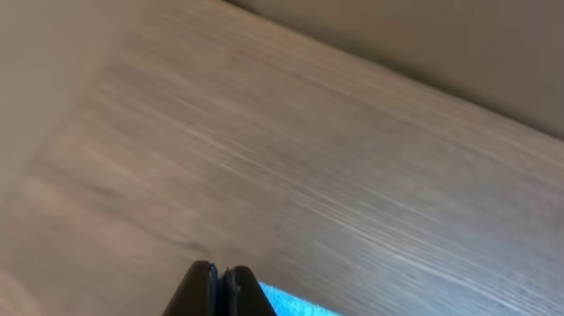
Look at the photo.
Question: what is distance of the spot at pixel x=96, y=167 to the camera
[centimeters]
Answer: 46.7

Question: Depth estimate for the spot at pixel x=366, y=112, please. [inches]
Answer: 19.1

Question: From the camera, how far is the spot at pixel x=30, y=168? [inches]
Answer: 18.4

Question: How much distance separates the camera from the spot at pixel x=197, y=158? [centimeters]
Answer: 46.9

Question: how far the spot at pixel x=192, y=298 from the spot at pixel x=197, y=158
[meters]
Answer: 0.400

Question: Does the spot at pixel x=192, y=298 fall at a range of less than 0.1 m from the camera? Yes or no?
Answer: Yes

